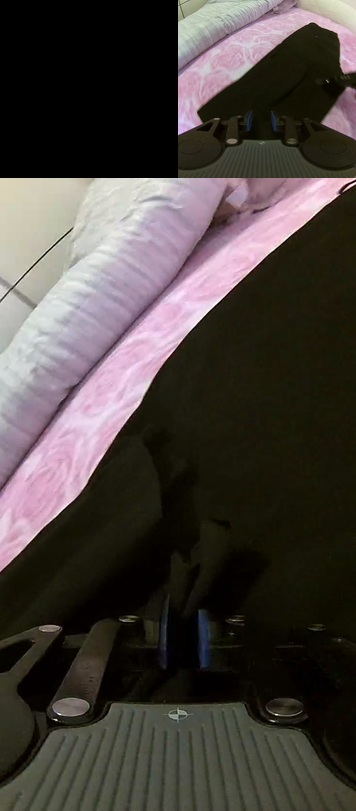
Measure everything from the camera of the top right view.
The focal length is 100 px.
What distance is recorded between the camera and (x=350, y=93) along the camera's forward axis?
0.275m

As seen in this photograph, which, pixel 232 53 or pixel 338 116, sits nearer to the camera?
pixel 338 116

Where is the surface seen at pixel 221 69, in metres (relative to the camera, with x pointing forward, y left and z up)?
(0.296, 0.143, 0.062)

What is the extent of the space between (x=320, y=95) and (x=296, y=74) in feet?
0.299

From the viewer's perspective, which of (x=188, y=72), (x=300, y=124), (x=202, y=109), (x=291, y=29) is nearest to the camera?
(x=300, y=124)

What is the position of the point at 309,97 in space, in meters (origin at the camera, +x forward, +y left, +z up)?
(0.244, -0.108, -0.022)

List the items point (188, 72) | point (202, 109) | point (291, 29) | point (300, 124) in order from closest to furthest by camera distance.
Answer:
point (300, 124) → point (202, 109) → point (188, 72) → point (291, 29)

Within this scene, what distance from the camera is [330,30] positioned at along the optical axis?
56.2cm

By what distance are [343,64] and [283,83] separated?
0.333m

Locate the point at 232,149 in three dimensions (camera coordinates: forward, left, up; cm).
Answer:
(5.3, 2.1, -3.7)

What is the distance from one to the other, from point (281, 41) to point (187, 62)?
38.5 cm

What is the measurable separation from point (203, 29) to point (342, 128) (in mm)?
575

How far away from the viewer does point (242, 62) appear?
1.034 ft

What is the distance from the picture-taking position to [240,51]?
1.134ft

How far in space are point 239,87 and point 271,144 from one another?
21.4 centimetres

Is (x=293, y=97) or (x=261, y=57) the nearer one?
(x=293, y=97)

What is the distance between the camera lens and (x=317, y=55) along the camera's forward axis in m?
0.339

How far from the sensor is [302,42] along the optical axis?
37.6 cm

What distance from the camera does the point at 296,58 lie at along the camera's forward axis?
31.9 cm

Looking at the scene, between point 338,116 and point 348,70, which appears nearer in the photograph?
point 338,116

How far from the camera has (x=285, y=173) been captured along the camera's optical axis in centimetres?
3.7

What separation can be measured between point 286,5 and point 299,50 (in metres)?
0.637

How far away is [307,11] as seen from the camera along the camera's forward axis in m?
0.693
